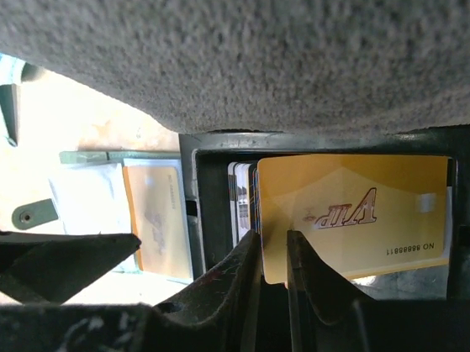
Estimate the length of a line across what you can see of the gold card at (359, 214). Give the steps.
True span ≈ 6.7 cm
Endpoints: (262, 220), (445, 210)
Apparent span = √((445 - 262)² + (220 - 210)²) = 183 px
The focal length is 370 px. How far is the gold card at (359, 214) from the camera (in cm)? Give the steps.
Distance = focal length × true span / apparent span = 370 × 6.7 / 183 = 13.5 cm
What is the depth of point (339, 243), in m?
0.134
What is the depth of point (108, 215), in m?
0.305
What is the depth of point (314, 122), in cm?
6.5
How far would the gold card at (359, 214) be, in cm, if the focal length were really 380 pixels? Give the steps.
Distance = focal length × true span / apparent span = 380 × 6.7 / 183 = 13.9 cm
